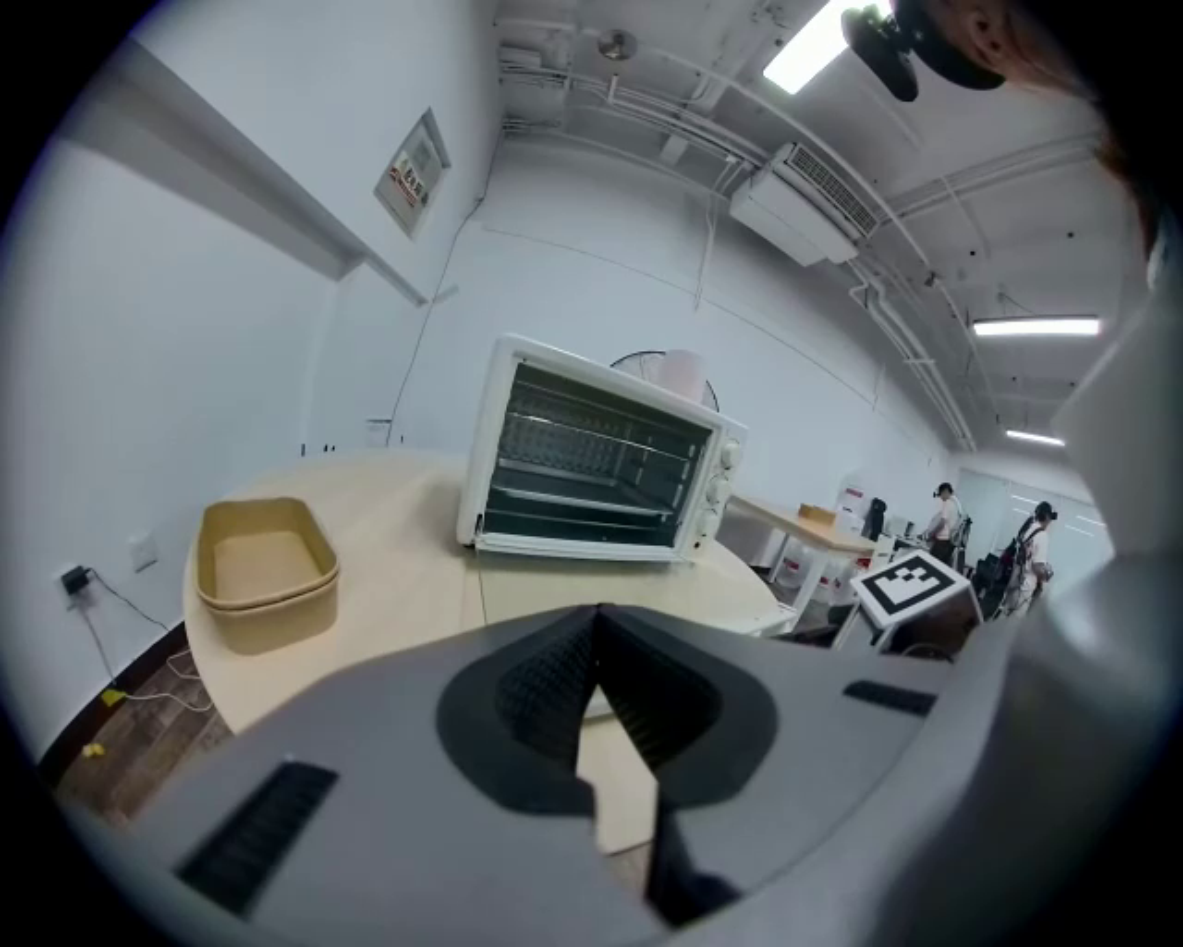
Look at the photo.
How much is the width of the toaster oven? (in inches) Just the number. 10
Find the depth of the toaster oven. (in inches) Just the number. 24
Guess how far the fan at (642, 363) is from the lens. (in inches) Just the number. 55
